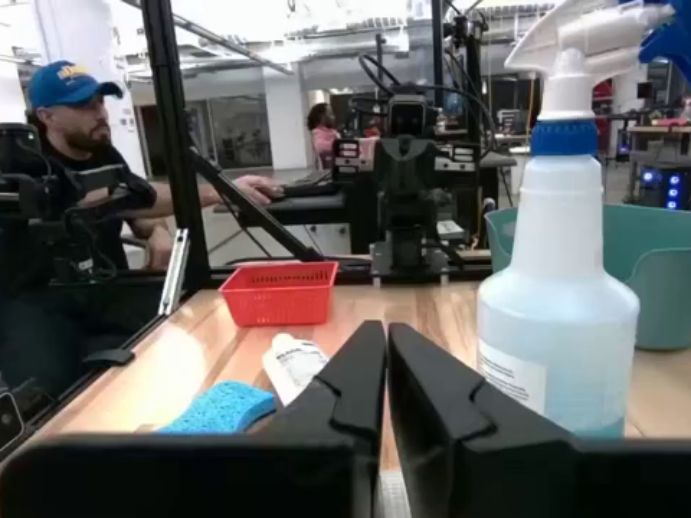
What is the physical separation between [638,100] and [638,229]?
5.21 meters

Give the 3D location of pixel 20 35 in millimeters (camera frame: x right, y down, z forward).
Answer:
(-2475, -1707, 3524)

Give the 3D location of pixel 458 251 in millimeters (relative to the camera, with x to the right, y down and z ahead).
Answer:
(206, -14, 857)

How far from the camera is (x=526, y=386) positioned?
25.2cm

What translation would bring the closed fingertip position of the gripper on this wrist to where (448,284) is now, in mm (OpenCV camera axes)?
(155, 21, 640)

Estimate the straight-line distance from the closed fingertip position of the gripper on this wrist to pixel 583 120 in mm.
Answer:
186

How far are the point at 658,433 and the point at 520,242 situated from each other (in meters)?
0.24

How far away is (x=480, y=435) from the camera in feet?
0.19

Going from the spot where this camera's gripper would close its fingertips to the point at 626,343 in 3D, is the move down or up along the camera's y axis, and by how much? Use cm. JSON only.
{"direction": "down", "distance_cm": 2.4}

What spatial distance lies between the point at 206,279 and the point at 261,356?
30.3cm

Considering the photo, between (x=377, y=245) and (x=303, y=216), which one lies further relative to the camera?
(x=303, y=216)

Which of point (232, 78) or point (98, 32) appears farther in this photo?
point (232, 78)

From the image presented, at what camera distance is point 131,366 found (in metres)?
0.55

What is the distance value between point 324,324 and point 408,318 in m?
0.11

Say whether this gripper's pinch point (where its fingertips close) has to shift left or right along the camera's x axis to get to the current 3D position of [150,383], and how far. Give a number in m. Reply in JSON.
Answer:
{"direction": "left", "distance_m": 0.222}

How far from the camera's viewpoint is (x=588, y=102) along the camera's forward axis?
0.23 metres

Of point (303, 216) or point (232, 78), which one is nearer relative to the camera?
point (303, 216)

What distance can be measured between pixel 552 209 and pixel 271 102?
4.95m

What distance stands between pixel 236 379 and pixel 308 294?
153mm

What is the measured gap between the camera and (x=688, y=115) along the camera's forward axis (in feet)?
15.28

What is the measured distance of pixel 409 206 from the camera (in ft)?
2.39

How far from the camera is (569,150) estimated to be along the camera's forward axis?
23.5 cm

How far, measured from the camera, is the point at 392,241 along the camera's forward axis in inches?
30.14

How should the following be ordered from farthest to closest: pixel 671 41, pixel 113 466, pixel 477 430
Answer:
pixel 671 41
pixel 477 430
pixel 113 466

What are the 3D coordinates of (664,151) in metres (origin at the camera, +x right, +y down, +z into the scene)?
(3.301, -1.109, 4.840)

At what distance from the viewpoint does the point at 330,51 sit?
188.87 inches

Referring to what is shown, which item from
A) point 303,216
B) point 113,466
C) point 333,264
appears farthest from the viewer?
point 303,216
